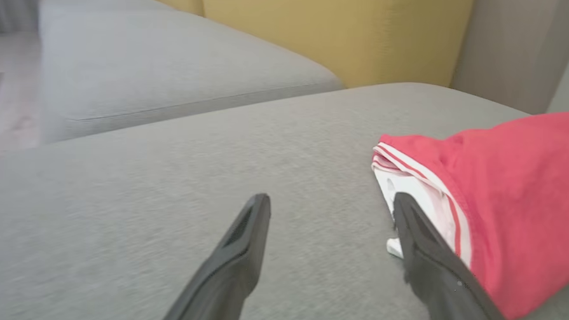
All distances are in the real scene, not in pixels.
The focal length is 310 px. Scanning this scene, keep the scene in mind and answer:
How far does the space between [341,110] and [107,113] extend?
357mm

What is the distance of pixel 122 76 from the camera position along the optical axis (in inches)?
22.07

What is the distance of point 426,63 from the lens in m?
0.728

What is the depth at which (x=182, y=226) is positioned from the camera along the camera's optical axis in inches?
7.72

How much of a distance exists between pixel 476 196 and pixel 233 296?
0.166 m

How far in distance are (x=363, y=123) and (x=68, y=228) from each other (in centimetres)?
26.8

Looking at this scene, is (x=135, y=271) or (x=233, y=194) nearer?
(x=135, y=271)

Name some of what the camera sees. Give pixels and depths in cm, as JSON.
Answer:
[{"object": "garment", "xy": [559, 202], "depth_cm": 16.0}]

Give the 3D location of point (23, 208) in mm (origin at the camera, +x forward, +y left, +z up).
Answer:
(213, 163, -31)

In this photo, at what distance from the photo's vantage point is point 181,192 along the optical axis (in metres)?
0.225

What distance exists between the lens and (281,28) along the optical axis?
967 millimetres

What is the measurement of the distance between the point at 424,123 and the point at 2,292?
0.368m

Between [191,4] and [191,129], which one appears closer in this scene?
[191,129]

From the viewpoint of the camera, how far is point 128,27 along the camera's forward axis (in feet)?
3.000

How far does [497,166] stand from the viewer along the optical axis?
18.6 centimetres

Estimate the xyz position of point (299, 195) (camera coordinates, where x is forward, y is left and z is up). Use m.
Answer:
(0.222, -0.011, -0.025)

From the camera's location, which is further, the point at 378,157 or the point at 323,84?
the point at 323,84

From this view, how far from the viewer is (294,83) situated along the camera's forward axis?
639 millimetres
